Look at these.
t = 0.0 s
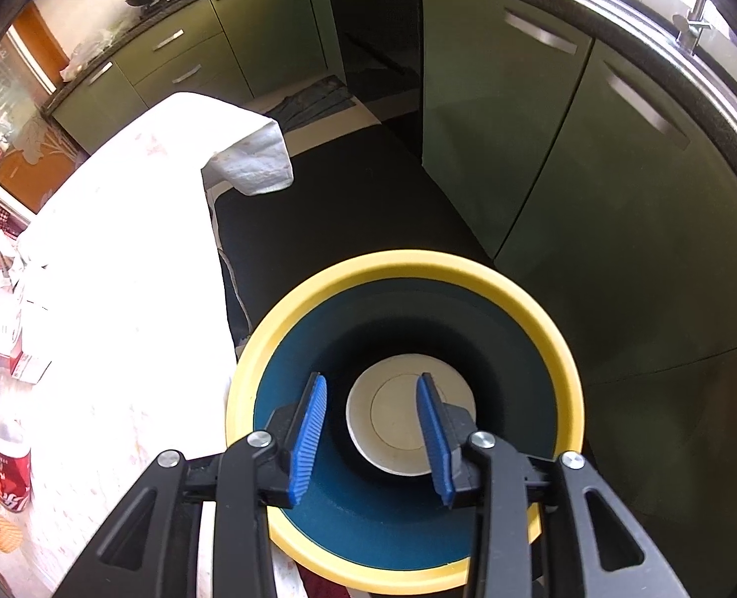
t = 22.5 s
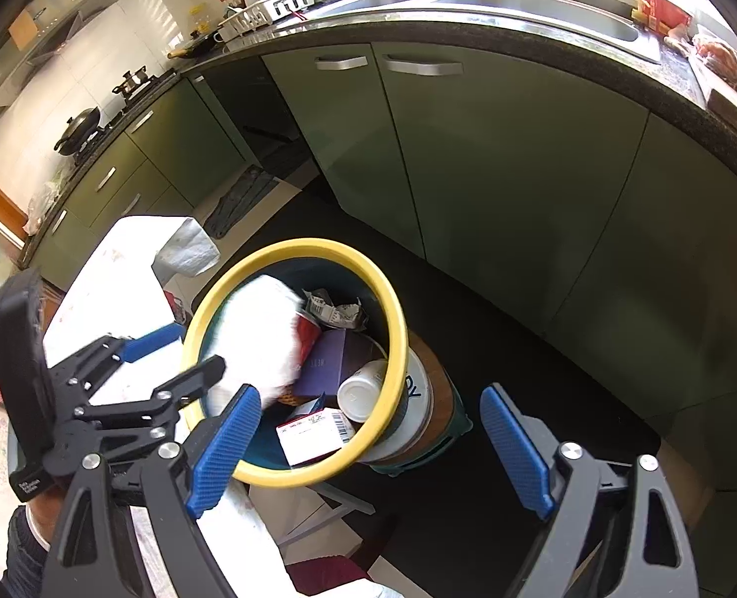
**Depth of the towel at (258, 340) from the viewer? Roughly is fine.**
Roughly 282 millimeters from the viewpoint.

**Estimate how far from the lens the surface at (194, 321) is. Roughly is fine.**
289 millimeters.

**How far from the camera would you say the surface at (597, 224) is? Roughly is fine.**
Roughly 333 millimeters.

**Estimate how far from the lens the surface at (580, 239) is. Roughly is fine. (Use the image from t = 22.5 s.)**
Maybe 381 millimeters.

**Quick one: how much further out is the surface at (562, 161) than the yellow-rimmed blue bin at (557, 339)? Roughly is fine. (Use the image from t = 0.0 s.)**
I'd say 209 millimeters.

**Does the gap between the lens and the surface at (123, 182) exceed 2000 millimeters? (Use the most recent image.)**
No.

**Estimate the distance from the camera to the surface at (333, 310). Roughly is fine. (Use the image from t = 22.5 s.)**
Roughly 324 millimeters.

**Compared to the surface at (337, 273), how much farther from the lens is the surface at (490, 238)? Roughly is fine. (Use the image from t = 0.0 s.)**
Around 557 millimeters deeper.

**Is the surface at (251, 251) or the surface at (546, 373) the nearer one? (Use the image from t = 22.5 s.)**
Looks like the surface at (546, 373).

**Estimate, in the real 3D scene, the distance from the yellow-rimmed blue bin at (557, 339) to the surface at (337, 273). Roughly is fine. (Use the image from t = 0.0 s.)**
About 158 millimeters.

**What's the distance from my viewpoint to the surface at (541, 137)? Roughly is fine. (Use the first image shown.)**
Somewhere near 398 millimeters.

